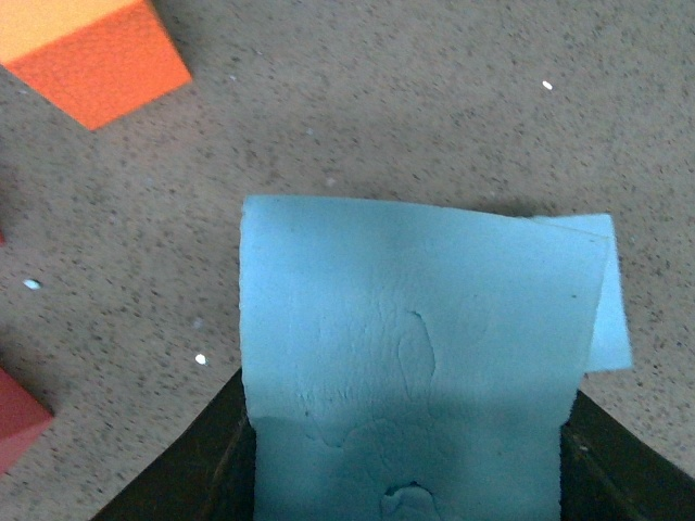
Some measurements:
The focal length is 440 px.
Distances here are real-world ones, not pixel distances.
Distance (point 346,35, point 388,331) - 21 centimetres
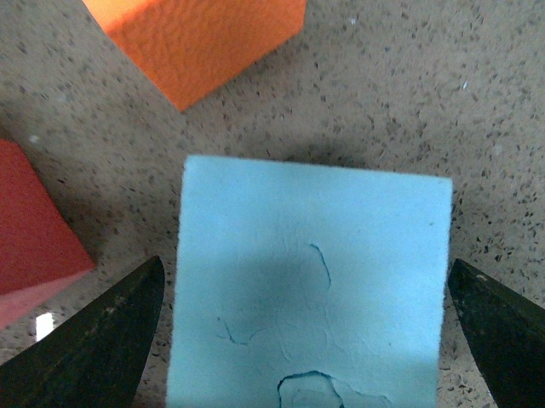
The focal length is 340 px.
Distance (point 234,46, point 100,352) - 10 centimetres
